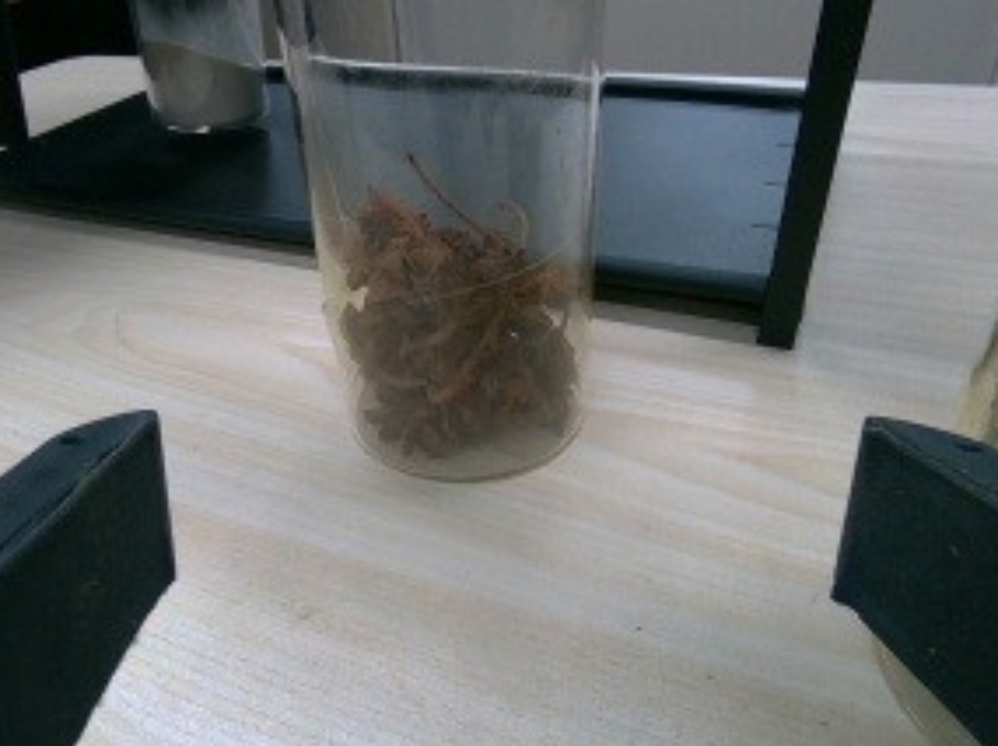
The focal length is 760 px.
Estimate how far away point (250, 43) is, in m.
0.362
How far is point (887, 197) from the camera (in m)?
0.299
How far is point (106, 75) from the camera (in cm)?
56.9
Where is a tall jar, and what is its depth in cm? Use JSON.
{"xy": [442, 64], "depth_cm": 13.6}
